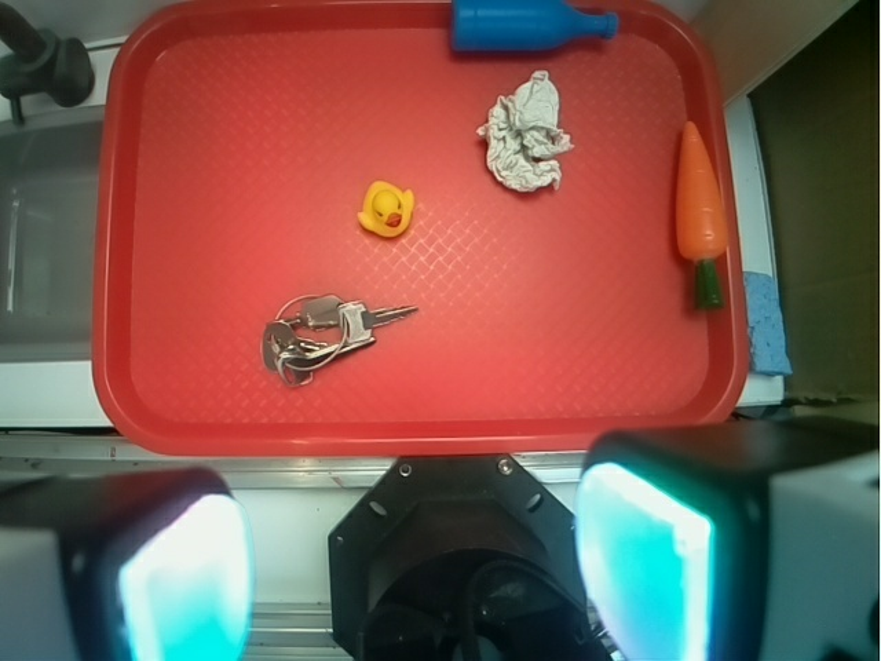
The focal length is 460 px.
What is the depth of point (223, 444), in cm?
27.8
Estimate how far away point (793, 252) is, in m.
0.292
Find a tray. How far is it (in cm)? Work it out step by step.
Location: (208, 413)
Endpoints: (98, 228), (735, 228)
Span in pixels = 735 − 98 = 637 px
Real span ≈ 41.6 cm
Depth = focal length × real span ÷ span in pixels = 460 × 41.6 ÷ 637 = 30.0 cm
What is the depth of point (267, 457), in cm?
28.7
